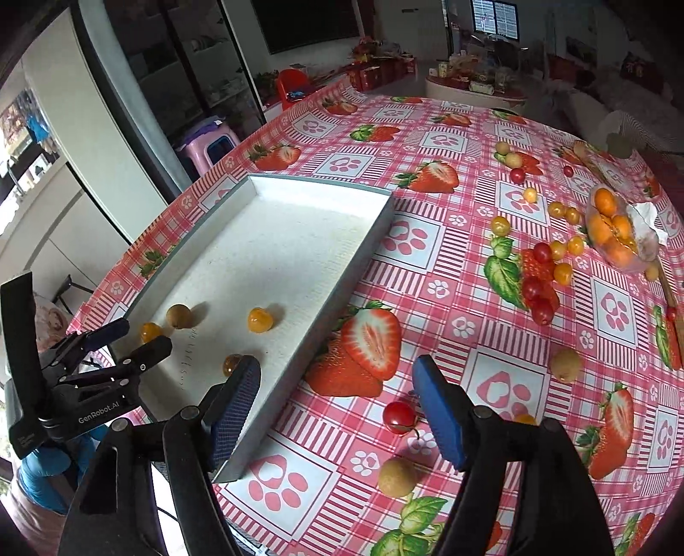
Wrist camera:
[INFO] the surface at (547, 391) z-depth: 0.143m
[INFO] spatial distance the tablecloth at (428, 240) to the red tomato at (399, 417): 0.171m
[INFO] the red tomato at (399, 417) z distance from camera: 0.149m
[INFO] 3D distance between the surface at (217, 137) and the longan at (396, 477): 1.555m
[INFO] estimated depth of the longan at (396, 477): 0.125m
